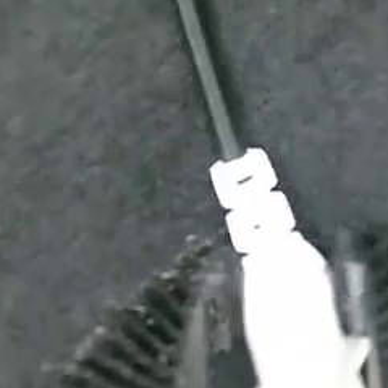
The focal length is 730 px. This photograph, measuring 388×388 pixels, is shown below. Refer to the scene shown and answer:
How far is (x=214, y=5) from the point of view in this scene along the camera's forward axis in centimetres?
10.7

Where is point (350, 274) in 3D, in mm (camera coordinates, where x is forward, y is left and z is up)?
(110, -24, -12)

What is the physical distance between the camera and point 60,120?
113 millimetres

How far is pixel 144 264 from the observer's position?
0.396ft

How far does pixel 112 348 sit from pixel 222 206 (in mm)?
28

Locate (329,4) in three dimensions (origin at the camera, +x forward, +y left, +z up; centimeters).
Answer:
(10.7, -2.0, 2.8)

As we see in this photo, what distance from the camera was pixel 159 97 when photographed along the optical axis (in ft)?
0.367

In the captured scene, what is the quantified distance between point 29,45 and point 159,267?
39mm

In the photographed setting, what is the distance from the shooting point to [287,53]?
11.0 centimetres

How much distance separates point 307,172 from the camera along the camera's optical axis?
116mm

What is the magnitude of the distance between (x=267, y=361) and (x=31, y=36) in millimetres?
59

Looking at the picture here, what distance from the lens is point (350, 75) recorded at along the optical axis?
0.111m

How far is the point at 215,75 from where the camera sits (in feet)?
0.363

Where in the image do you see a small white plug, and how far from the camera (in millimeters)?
(290, 338), 112 millimeters
